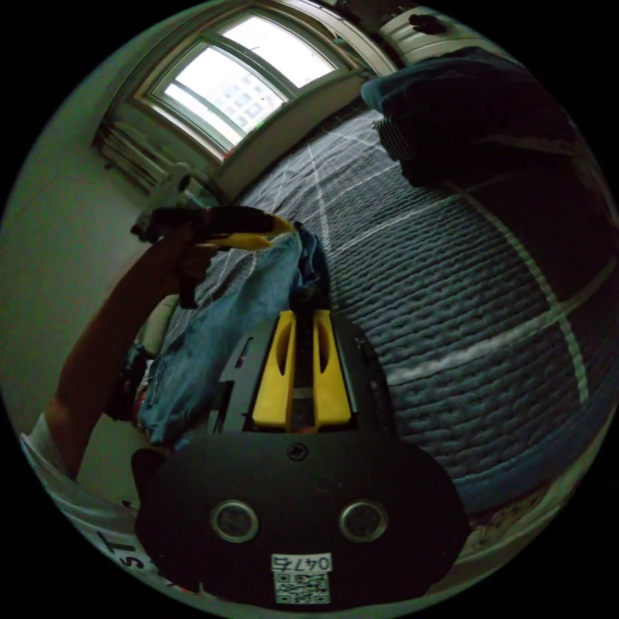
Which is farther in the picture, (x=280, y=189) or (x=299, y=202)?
(x=280, y=189)

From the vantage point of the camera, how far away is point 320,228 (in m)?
0.357

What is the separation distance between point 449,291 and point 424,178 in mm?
230

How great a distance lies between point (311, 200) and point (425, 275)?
0.438 m

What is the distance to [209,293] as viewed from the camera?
0.650 m

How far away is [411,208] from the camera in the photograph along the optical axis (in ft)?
0.737

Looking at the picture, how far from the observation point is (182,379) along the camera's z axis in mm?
426

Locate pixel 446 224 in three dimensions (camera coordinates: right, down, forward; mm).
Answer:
(172, -116, 176)

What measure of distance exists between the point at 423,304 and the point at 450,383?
0.080 metres

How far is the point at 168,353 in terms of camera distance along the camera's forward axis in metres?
0.615

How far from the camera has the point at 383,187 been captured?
28.9cm

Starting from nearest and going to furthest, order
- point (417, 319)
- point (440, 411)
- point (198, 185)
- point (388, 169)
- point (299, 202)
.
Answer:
point (440, 411) < point (417, 319) < point (388, 169) < point (299, 202) < point (198, 185)

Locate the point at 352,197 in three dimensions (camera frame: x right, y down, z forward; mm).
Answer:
(88, -256, 342)

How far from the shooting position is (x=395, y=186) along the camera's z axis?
0.268 meters

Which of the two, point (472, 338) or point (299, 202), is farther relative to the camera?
point (299, 202)

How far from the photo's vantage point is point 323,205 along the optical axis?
1.342 ft

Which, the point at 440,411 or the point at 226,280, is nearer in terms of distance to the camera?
the point at 440,411

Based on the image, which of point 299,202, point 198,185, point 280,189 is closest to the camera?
point 299,202

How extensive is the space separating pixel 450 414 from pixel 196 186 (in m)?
2.867

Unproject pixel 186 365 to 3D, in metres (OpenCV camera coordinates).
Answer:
(-0.366, 0.147, 0.443)

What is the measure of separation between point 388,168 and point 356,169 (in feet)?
0.413

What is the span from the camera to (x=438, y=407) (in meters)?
0.113

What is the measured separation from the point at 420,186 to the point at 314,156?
3.050ft
